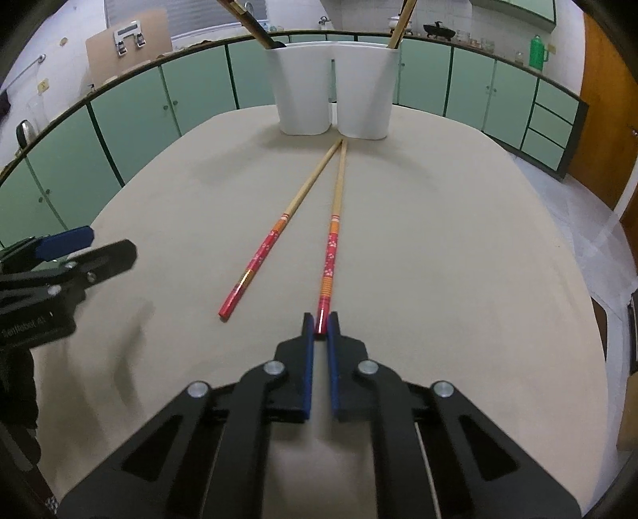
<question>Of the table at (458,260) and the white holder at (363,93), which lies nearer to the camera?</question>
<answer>The table, I think.</answer>
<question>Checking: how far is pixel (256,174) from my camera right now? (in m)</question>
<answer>Estimated at 0.231 metres.</answer>
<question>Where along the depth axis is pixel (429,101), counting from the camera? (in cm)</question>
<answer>Depth: 164.6 centimetres.</answer>
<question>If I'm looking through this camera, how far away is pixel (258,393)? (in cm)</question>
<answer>I'd say 6.5 centimetres.</answer>
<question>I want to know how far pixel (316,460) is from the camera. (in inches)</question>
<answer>3.3 inches.</answer>
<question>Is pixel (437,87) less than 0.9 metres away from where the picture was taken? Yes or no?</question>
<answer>No</answer>
